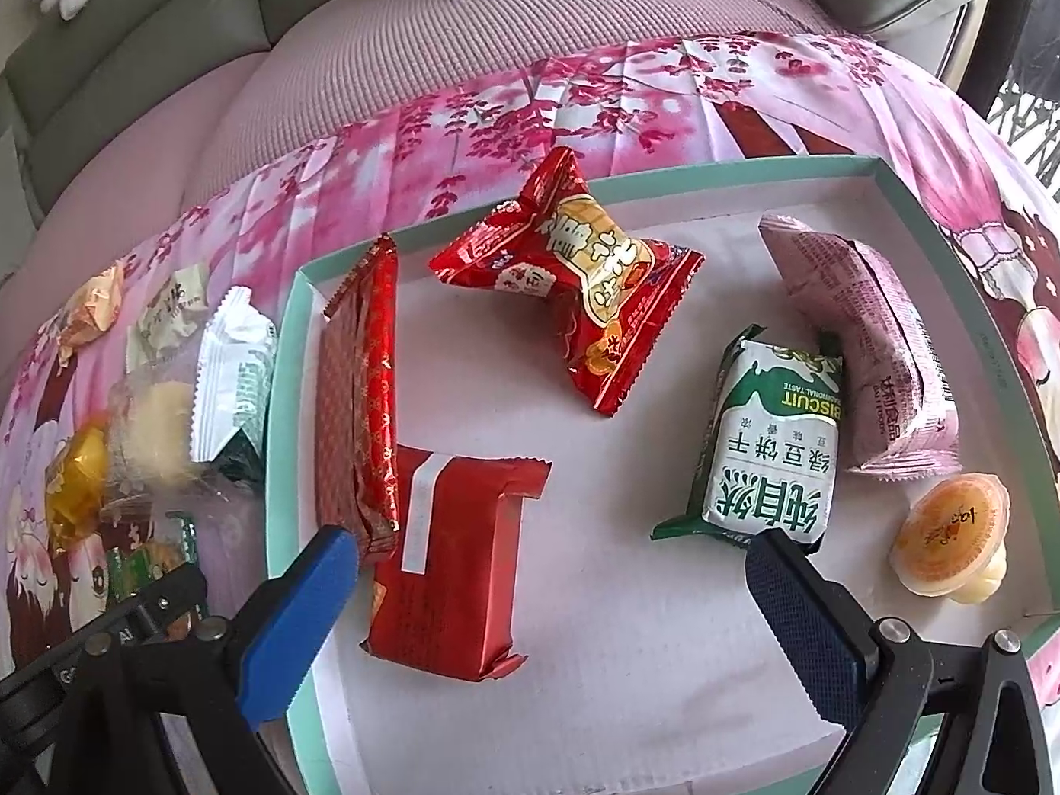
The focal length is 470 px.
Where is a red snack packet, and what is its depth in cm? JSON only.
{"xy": [613, 290], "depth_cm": 14.5}
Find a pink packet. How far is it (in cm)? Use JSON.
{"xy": [901, 420], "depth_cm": 11.2}
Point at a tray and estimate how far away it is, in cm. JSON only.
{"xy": [655, 713], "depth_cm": 12.5}
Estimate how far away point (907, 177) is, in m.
0.20
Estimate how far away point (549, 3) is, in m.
0.32
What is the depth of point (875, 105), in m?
0.23
